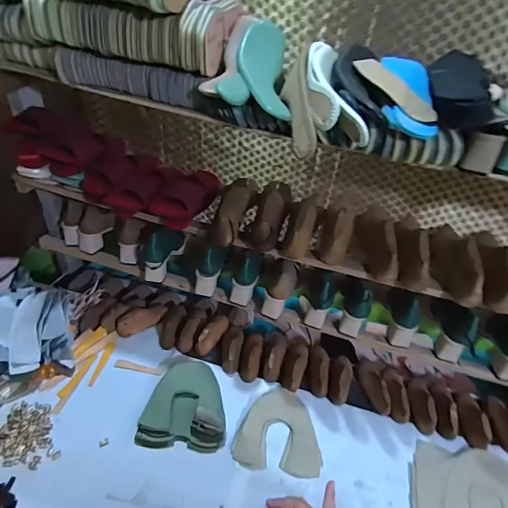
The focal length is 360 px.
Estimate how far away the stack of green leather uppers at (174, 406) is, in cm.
76.2
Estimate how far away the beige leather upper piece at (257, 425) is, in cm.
76.2
